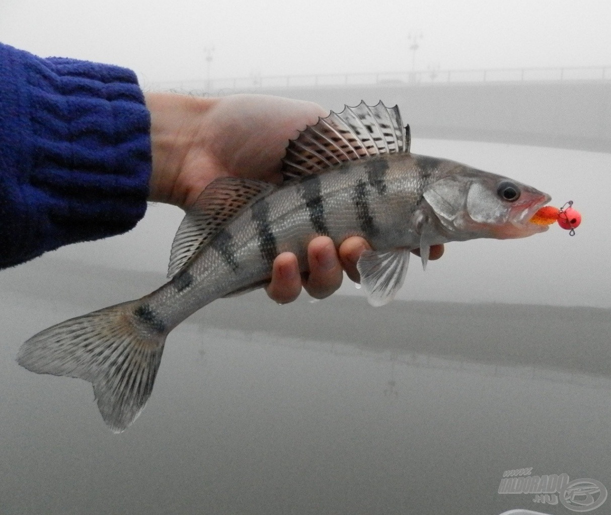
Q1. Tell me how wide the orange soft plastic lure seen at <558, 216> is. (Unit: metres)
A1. 0.012

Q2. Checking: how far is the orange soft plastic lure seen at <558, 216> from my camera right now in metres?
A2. 0.424

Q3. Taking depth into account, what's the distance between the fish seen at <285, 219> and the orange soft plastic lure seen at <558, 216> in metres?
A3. 0.145

